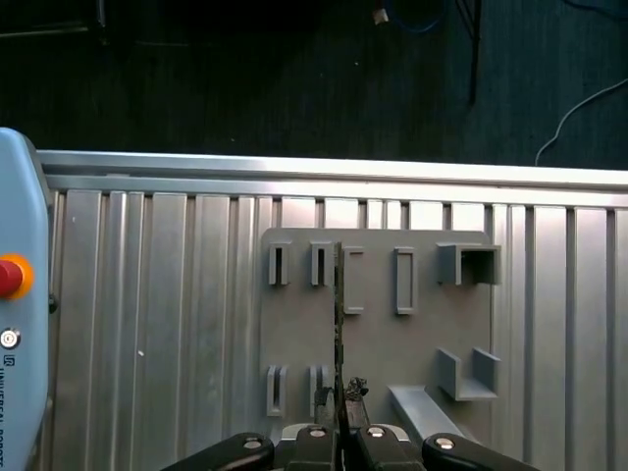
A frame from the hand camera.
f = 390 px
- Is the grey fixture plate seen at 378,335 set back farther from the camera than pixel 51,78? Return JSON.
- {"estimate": false}
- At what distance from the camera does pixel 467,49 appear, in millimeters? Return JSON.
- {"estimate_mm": 1202}
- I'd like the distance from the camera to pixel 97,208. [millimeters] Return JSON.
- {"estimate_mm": 352}
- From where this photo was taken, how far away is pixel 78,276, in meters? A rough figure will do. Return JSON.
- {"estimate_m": 0.35}
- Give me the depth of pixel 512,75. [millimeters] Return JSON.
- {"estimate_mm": 1205}
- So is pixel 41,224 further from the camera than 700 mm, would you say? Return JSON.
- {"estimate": false}
